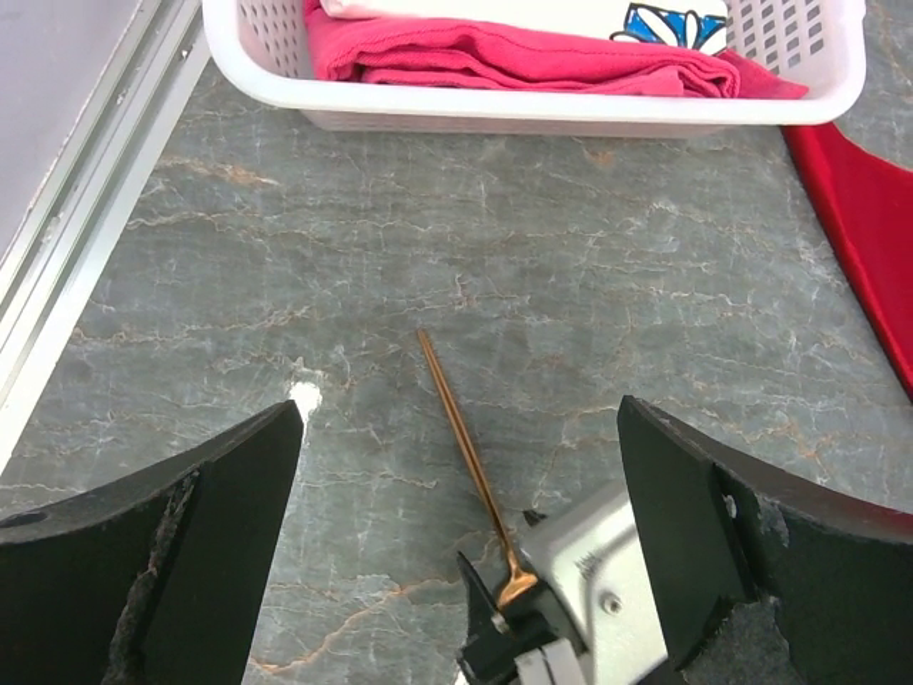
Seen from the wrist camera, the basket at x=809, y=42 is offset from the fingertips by 20.4 cm to the right.
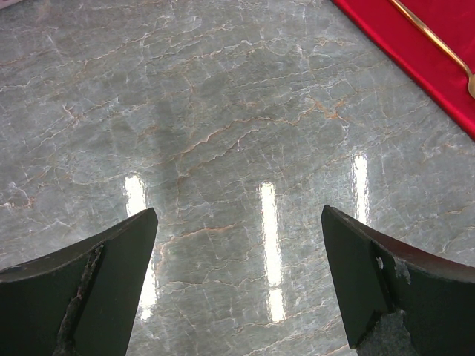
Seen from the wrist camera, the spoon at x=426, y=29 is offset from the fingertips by 22.7 cm to the right.
